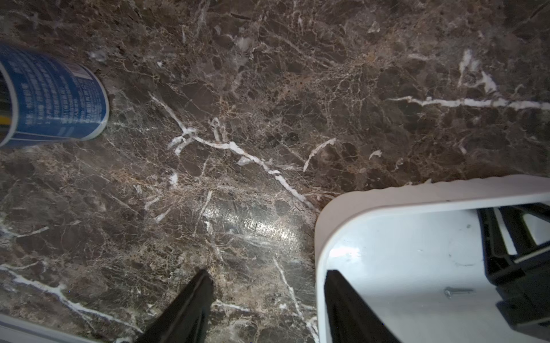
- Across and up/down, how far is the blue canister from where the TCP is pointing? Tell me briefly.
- Roughly 15.0 centimetres to the left and 6.8 centimetres up.
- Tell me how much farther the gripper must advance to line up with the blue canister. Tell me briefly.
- Close to 7.8 centimetres.
